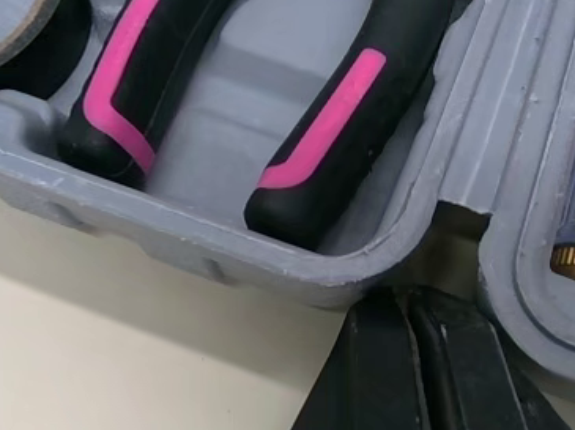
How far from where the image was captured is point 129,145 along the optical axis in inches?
3.79

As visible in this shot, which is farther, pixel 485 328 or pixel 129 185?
pixel 129 185

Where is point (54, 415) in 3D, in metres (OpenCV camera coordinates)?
(-0.036, 0.031, 0.098)

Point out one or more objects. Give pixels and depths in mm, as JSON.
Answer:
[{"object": "black tape roll", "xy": [52, 16], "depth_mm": 108}, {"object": "pink-and-black pliers", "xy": [317, 133], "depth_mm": 87}]

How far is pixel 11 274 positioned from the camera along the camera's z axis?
0.354ft

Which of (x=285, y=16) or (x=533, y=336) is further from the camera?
(x=285, y=16)

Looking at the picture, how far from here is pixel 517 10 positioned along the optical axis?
0.321 feet

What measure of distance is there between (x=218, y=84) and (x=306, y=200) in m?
0.039

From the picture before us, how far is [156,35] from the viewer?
10.2 centimetres

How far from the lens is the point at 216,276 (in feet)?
0.324

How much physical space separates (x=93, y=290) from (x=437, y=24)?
0.233 feet

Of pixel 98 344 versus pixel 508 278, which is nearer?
pixel 508 278

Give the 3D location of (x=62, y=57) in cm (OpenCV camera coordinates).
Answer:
(-3.9, -2.7, 11.3)

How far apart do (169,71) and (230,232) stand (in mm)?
34

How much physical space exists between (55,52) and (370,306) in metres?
0.070

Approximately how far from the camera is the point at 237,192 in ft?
0.346

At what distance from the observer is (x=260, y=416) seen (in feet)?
0.313

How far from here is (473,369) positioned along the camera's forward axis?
0.070 meters
